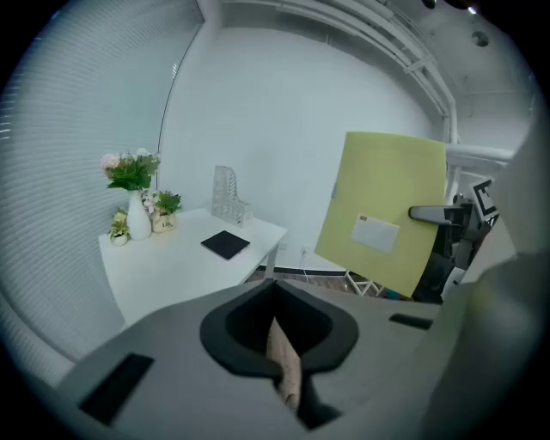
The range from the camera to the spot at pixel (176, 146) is 88.2 centimetres.
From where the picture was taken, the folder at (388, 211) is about 20.5 centimetres away.
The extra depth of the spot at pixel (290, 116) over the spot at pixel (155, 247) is 57.2 centimetres.
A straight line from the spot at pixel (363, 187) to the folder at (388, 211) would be 6.9 centimetres long.
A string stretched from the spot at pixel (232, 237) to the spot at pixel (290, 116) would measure 110.0 centimetres.
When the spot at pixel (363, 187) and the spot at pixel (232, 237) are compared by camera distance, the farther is the spot at pixel (232, 237).
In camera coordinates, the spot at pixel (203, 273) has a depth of 35.5 centimetres.
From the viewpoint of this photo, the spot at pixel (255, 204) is 117.6 centimetres away.
